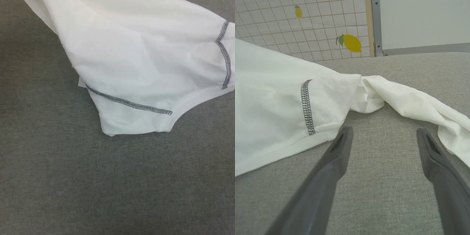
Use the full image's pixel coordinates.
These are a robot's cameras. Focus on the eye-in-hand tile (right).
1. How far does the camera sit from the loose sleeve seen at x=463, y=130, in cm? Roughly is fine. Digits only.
18
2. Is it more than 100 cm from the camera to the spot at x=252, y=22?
No.
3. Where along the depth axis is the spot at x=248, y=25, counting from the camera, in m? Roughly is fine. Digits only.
0.76
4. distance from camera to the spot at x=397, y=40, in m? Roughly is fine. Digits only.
0.92
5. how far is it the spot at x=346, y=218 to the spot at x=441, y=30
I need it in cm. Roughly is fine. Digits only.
106
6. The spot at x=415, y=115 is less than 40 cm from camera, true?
Yes.
